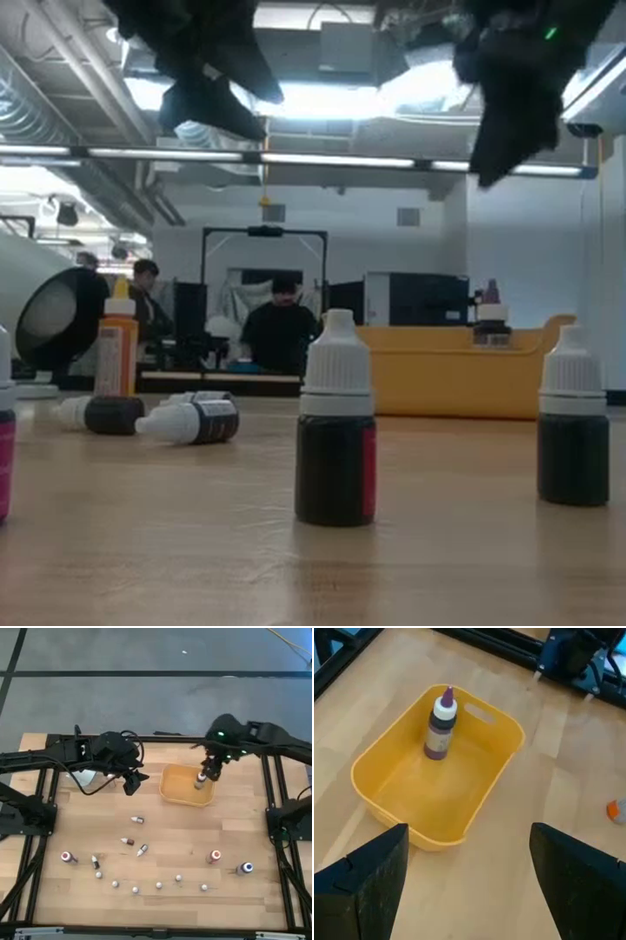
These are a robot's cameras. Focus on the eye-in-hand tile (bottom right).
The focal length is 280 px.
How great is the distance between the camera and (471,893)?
33.3 cm

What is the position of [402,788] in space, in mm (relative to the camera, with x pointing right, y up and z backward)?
(-92, -6, -373)

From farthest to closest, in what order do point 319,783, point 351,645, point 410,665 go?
point 410,665
point 351,645
point 319,783

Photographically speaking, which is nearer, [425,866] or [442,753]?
[425,866]

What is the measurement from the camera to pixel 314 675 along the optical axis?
407 mm

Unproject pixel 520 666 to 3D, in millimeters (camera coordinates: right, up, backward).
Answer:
(98, 233, -574)

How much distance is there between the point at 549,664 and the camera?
54.9cm

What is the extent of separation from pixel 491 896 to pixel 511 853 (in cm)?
6.2

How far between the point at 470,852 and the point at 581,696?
0.398m

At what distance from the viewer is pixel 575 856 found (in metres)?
0.079

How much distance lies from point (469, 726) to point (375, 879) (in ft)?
1.197

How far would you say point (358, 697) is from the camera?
431 millimetres

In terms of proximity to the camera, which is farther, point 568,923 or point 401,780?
point 401,780

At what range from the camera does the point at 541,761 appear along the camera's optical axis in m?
0.463

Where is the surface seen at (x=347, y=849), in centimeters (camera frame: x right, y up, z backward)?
(-14.6, -7.8, -31.7)

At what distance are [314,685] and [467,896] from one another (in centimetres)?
37.3

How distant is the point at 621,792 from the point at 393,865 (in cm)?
47.2

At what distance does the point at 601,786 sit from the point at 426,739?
28.8 centimetres

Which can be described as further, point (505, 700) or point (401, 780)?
point (505, 700)

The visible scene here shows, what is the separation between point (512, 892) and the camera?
347 mm

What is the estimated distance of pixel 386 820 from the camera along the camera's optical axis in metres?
0.309

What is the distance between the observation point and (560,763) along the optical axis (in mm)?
473

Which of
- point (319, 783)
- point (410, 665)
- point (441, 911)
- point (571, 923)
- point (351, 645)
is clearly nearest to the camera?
point (571, 923)
